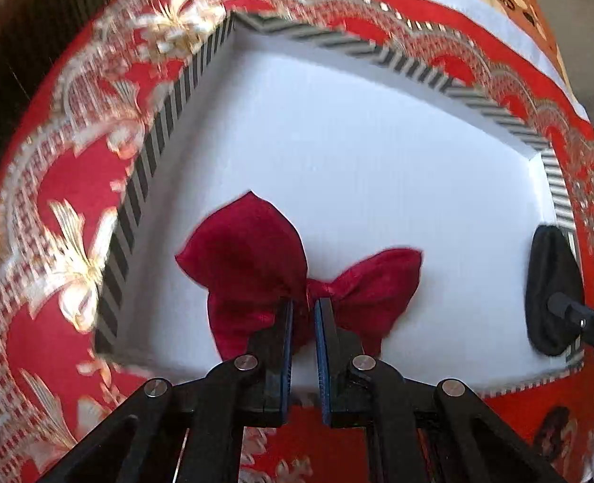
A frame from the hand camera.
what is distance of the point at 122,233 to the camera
Approx. 10.9 cm
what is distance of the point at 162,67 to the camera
Approx. 17.4 cm
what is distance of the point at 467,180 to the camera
Approx. 19.7 cm
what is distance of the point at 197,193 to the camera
Approx. 14.7 cm
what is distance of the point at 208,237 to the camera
Approx. 11.3 cm
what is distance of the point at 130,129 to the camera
Approx. 15.5 cm
